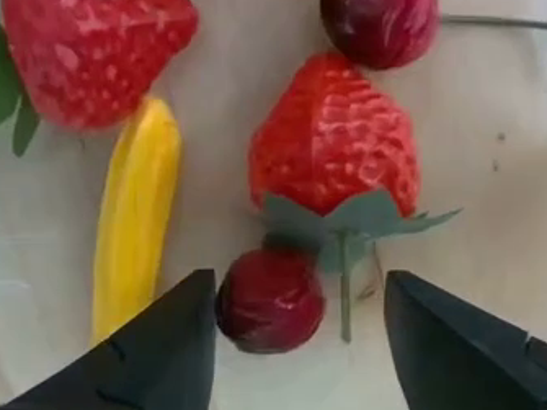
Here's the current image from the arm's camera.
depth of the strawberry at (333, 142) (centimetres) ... 9
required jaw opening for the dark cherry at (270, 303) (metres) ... 0.02
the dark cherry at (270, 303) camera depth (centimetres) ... 10
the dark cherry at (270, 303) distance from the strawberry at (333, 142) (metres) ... 0.03
